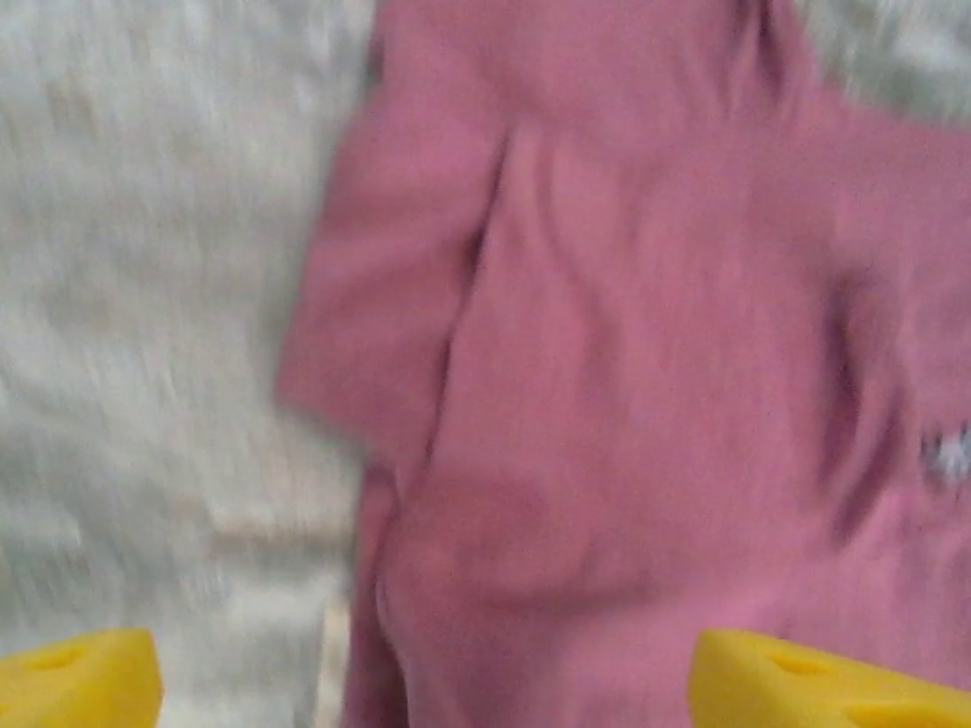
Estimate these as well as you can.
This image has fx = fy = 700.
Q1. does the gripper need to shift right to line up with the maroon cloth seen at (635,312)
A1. Yes

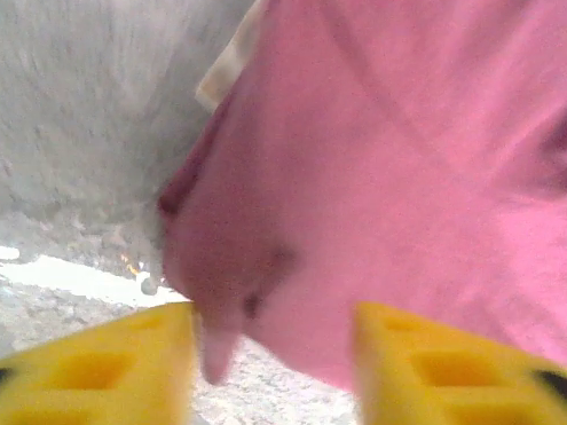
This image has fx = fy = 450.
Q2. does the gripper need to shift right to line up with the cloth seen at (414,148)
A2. Yes

